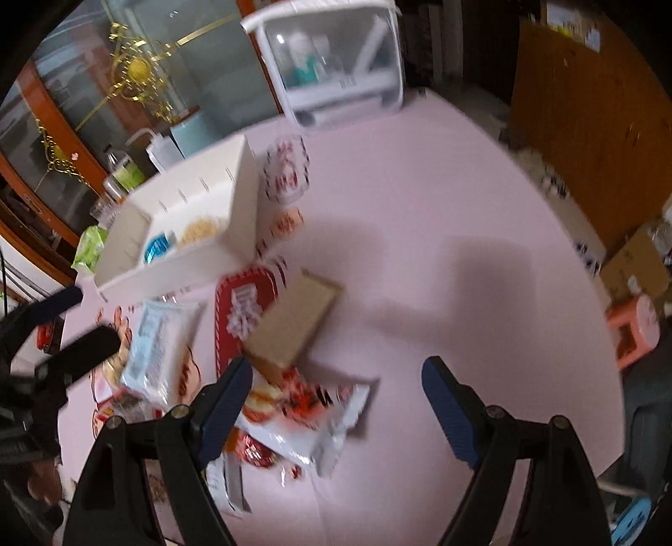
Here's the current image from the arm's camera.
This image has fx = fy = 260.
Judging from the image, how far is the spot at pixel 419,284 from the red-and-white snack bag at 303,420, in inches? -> Approximately 7.3 inches.
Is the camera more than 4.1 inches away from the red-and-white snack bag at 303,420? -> Yes.
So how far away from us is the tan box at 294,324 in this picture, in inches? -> Approximately 10.1 inches.
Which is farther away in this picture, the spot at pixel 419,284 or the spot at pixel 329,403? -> The spot at pixel 419,284.
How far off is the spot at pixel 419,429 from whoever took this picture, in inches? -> Approximately 8.3 inches.
